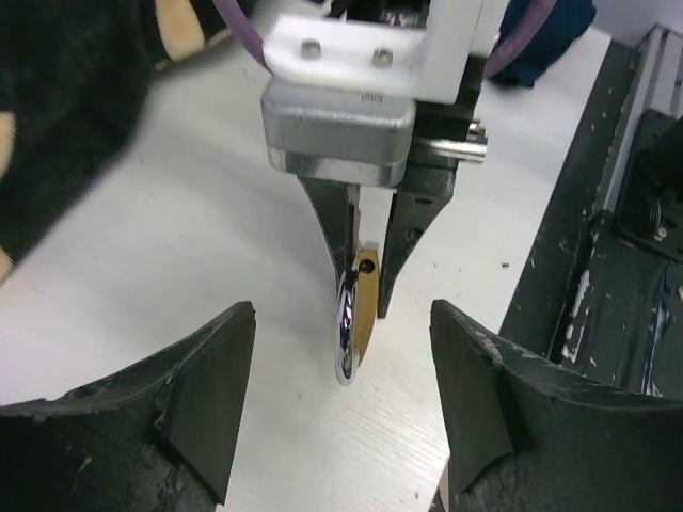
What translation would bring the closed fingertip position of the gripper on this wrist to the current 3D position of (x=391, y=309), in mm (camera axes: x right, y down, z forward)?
(33, 20, 149)

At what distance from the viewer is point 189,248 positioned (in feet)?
0.986

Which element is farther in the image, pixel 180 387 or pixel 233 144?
pixel 233 144

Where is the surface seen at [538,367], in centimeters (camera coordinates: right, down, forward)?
(4.0, 2.4, 8.7)

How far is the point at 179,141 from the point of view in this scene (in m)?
0.350

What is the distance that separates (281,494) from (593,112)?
0.499 metres

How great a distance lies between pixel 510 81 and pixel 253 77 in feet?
0.877

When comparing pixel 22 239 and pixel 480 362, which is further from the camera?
pixel 22 239

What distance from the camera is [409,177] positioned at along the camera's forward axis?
164mm

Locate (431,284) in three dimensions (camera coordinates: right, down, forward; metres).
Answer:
(0.063, 0.022, 0.313)

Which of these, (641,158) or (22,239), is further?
(641,158)

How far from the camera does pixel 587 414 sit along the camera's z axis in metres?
0.052

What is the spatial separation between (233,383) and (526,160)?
0.368 metres

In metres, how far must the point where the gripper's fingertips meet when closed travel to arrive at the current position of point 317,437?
0.135

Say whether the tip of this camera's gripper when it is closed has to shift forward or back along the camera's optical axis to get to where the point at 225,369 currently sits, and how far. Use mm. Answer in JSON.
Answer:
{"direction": "back", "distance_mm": 38}

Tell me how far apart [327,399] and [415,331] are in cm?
7.8

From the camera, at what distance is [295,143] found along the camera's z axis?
0.114m

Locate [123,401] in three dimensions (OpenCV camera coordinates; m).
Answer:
(-0.036, 0.024, 0.067)

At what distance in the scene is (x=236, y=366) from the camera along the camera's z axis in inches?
4.77

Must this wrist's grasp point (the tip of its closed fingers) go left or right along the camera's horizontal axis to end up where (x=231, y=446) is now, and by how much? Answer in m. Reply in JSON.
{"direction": "left", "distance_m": 0.031}

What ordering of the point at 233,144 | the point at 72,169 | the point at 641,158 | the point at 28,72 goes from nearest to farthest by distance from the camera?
the point at 28,72, the point at 72,169, the point at 233,144, the point at 641,158

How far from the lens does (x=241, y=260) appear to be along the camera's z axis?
30.1 cm

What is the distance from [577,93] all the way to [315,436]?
45.9 cm

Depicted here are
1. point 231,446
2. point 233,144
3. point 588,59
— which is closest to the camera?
point 231,446

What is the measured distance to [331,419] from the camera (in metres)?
0.255

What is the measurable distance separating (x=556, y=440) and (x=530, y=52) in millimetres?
486

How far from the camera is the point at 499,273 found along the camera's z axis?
1.073 ft
